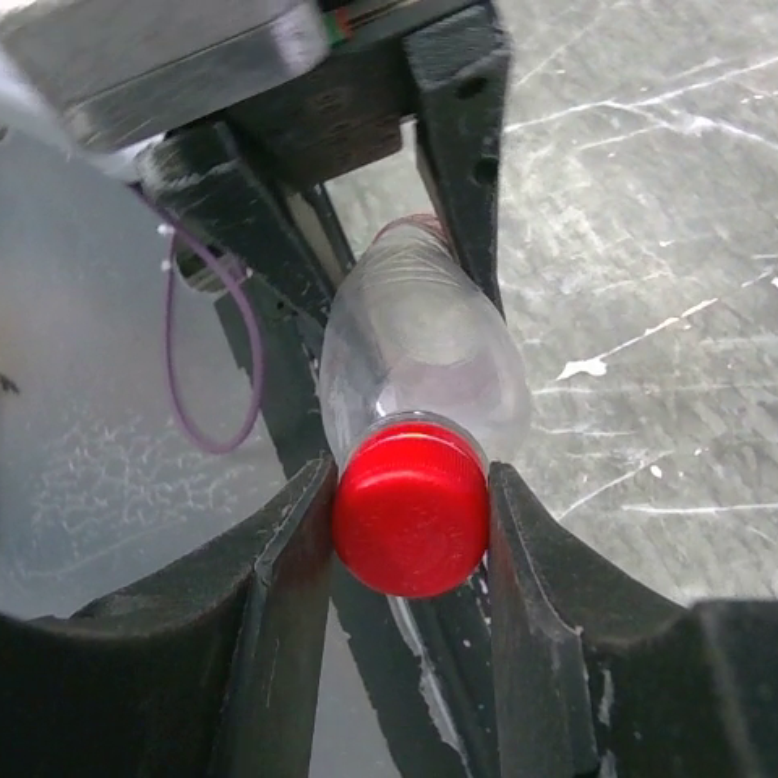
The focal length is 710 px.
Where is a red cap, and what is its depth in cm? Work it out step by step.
Location: (409, 517)
Endpoints: (410, 422), (410, 595)
Size in pixels = 595 − 422 = 173 px
True size ≈ 3.4 cm
Depth = focal length × true size ÷ size in pixels = 710 × 3.4 ÷ 173 = 14.0 cm
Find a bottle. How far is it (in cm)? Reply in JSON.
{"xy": [423, 393], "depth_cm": 17.5}
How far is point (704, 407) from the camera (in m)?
0.45
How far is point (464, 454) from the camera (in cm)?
13.8
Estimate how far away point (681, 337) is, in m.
0.46
